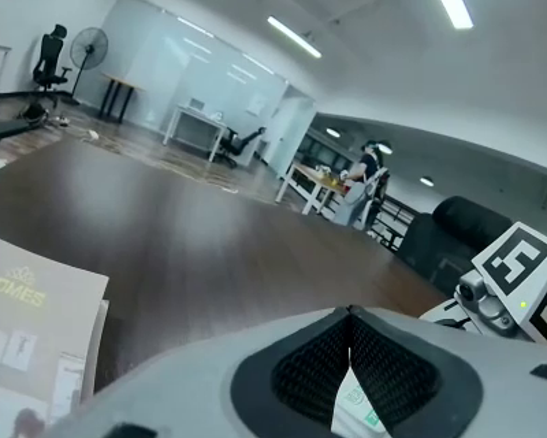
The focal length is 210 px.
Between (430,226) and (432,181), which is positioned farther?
(432,181)

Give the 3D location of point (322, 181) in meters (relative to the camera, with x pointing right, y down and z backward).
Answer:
(0.605, -0.484, -2.570)

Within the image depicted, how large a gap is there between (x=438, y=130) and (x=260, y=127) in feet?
11.63

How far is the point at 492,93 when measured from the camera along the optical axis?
135.5 centimetres

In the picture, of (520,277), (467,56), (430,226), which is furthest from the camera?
(467,56)

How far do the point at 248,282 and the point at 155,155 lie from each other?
3341mm

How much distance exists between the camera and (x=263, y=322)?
0.863 ft

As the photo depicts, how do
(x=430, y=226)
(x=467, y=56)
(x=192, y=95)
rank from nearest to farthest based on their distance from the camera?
1. (x=430, y=226)
2. (x=467, y=56)
3. (x=192, y=95)

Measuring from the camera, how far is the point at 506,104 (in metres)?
1.21

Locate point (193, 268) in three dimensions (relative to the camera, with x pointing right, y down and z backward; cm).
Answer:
(-11.6, 7.1, -30.5)

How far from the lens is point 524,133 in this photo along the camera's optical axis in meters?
1.05

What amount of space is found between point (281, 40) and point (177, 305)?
5594 mm

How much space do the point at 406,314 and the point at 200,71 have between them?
5.18 meters

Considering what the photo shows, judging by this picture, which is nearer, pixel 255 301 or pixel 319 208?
pixel 255 301

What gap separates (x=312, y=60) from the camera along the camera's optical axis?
4.31 meters

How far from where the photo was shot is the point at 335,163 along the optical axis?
5488mm

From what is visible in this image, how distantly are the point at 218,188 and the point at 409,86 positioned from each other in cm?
369.8

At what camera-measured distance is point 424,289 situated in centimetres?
56.9

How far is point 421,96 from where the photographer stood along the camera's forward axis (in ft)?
7.66

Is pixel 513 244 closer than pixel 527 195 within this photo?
Yes

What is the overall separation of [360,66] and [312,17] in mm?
1552

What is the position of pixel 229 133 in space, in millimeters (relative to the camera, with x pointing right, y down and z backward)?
(-986, -1750, -4265)

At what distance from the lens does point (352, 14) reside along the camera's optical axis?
2.55m
